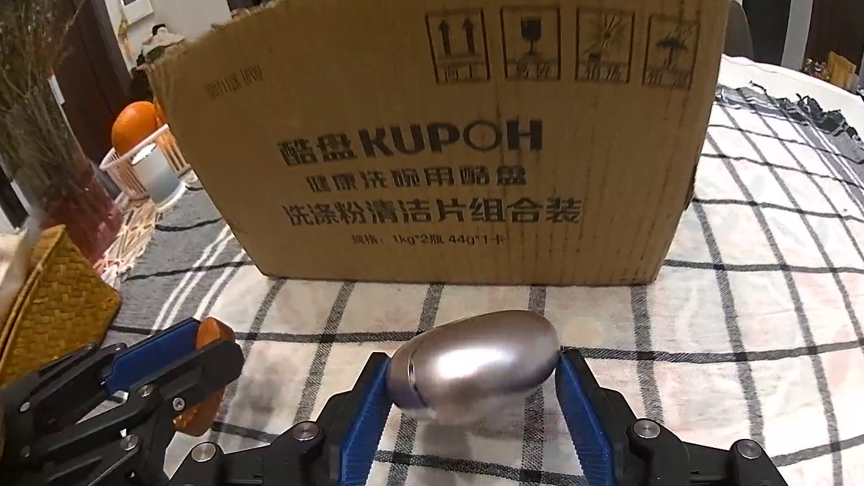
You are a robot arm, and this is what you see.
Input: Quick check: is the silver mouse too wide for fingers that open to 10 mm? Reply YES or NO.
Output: YES.
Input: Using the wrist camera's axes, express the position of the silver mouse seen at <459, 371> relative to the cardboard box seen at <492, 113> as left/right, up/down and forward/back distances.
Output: 10 mm to the left, then 79 mm down, then 9 mm back.
